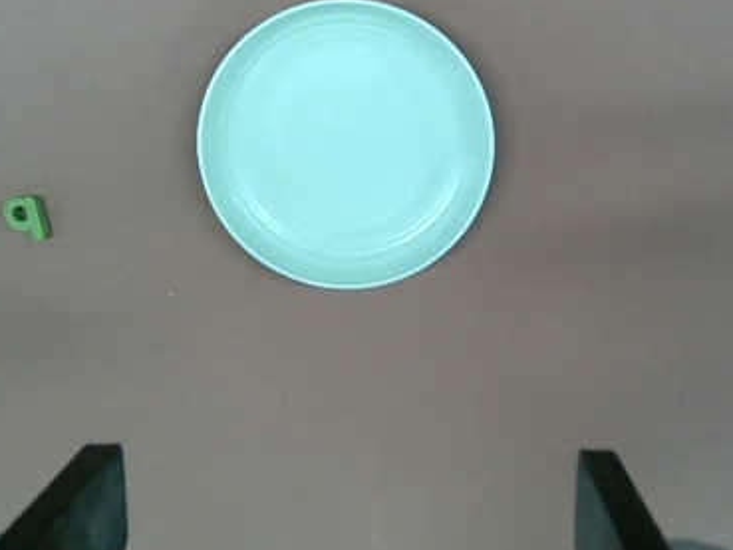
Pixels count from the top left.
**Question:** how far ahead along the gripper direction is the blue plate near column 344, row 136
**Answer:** 37.9 centimeters

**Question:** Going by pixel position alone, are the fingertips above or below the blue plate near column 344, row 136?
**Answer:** Below

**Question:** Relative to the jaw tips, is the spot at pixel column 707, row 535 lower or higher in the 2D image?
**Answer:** Lower

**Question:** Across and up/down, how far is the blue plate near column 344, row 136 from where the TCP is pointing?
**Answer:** Left: 3.0 centimeters, then up: 5.2 centimeters

